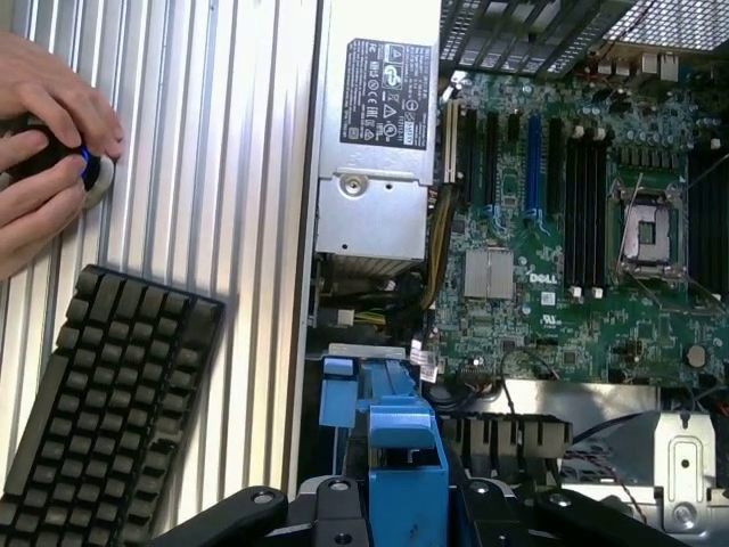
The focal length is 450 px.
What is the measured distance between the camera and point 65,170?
35.3 cm

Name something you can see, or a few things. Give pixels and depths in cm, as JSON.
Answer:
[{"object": "blue carrier", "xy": [387, 439], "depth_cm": 11.4}, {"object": "black keyboard", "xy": [103, 399], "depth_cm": 36.1}]

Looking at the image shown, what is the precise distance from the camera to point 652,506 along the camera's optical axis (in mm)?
320

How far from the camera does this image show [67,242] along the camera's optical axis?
0.40m

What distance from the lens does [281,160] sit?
16.77 inches

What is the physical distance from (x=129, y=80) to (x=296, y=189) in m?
0.19

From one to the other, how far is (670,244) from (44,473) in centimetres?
57.8

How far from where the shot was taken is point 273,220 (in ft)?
1.38

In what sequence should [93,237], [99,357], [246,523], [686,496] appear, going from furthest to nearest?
[93,237] → [99,357] → [686,496] → [246,523]

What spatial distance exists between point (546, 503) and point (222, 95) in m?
0.43

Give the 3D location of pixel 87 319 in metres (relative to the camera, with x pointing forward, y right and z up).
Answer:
(0.368, -0.229, -0.034)

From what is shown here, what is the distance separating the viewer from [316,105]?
25.4cm

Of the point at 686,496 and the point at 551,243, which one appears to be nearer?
the point at 686,496

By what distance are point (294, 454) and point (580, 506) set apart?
17.1 centimetres

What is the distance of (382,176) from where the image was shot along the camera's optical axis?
0.25 m

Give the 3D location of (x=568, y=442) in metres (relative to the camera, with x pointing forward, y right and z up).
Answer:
(0.324, 0.149, -0.119)

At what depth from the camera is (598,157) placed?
1.370 feet

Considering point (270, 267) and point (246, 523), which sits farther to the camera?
point (270, 267)
